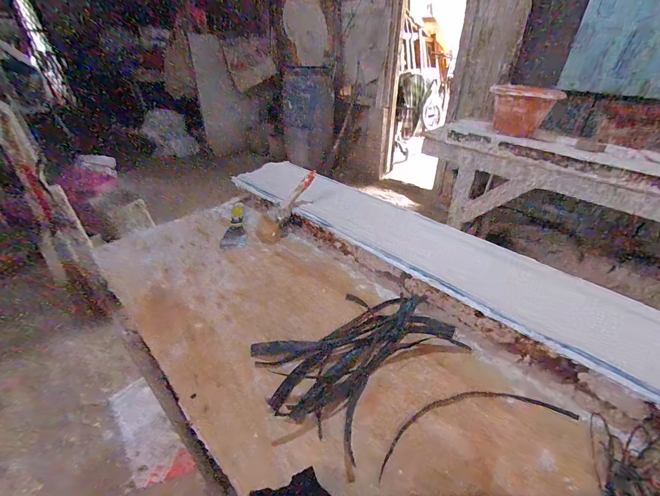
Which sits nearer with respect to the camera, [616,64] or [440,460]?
[440,460]

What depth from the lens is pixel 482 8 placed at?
70.38 inches

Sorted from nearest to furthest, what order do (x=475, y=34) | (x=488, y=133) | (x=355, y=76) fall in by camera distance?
(x=488, y=133)
(x=475, y=34)
(x=355, y=76)

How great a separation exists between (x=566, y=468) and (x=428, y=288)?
0.29 metres

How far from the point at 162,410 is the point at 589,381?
1.862 feet

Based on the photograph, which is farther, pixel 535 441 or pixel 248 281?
pixel 248 281

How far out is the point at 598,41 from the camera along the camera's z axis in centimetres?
161.3

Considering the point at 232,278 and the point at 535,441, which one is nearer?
the point at 535,441

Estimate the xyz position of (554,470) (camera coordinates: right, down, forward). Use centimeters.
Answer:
(25.5, 25.3, 34.3)

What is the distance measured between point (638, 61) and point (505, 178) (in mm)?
1159

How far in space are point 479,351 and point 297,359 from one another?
0.28 meters

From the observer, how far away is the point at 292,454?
13.87 inches

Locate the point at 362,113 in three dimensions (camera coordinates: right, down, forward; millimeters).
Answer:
(288, -1195, 2697)

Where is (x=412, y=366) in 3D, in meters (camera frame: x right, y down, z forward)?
(0.123, 0.176, 0.450)

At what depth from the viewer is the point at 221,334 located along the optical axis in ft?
1.60

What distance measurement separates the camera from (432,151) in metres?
1.44

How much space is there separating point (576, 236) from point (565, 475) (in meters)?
1.15

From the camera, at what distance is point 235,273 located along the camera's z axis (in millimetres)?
621

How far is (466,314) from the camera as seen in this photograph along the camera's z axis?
0.51 meters

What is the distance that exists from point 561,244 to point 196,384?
1406 millimetres

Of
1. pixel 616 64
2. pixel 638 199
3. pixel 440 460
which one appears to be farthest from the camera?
pixel 616 64

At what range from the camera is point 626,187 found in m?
1.04

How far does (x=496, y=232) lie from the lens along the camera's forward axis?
136.2cm
